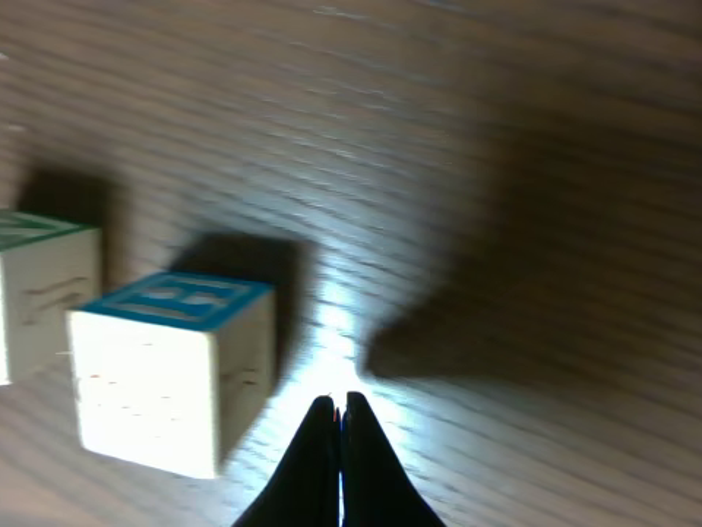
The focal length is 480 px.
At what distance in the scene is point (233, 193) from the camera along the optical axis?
10.3 centimetres

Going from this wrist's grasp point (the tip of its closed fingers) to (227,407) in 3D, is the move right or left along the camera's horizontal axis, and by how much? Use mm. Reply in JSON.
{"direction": "left", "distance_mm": 20}

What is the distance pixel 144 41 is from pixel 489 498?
0.411 feet

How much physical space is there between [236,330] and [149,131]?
0.165ft

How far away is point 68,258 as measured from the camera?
4.18 inches

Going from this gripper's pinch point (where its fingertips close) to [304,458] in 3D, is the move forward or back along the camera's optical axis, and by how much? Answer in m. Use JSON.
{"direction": "back", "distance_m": 0.028}

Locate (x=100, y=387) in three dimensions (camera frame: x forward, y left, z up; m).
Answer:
(0.089, 0.048, -0.024)

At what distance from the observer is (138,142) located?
106 millimetres

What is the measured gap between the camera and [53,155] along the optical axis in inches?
4.42

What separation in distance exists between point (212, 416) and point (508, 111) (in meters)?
0.077

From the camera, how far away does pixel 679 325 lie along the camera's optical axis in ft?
0.291

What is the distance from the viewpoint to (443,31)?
8.6 cm

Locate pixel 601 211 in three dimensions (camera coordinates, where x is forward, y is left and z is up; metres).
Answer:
(0.087, -0.045, 0.009)

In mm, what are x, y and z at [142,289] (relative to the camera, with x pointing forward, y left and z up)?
(99, 44, -5)

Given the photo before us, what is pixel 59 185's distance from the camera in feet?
0.374

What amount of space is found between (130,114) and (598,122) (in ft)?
0.314

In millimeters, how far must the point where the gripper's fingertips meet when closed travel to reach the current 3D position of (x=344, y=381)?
15

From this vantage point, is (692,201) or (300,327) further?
(300,327)

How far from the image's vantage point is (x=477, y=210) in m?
0.092

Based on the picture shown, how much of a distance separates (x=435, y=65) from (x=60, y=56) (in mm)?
85

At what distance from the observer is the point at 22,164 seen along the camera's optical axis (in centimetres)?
11.5

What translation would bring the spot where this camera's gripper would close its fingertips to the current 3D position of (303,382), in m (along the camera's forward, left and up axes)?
(0.016, 0.007, 0.007)

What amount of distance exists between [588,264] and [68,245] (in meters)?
0.110
